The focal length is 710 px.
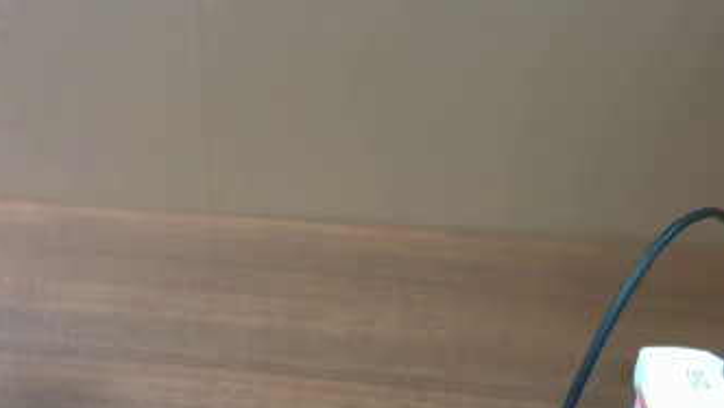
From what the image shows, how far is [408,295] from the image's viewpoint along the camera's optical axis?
0.52m

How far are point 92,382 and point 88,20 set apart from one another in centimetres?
32.3

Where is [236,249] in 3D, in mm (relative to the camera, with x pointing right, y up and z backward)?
(-100, -38, -587)

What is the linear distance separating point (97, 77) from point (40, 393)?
30.5 centimetres

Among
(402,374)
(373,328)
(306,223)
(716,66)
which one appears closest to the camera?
(402,374)

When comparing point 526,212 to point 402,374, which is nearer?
point 402,374

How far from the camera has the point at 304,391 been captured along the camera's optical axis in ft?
1.35

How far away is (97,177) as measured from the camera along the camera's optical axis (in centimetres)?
66.5

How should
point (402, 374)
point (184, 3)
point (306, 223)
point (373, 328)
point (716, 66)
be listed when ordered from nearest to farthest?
1. point (402, 374)
2. point (373, 328)
3. point (716, 66)
4. point (184, 3)
5. point (306, 223)

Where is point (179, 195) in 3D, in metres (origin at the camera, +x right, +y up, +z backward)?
(-0.161, 0.007, -0.659)

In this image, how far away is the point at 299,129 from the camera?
0.62 metres

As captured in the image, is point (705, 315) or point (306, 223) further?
point (306, 223)

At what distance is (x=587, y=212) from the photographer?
60.5 cm

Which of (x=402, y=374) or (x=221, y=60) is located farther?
(x=221, y=60)

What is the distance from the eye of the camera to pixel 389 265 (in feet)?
1.84

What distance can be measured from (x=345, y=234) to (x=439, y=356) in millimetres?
196

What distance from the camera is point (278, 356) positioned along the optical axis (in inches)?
17.55

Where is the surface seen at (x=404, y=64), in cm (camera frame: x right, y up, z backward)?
(3.6, 11.3, -58.4)

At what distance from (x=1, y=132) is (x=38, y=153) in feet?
0.12

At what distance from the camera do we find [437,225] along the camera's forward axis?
2.071 feet

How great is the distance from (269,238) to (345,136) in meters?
0.11

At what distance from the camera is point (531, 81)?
22.52 inches

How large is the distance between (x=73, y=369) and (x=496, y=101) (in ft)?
1.21
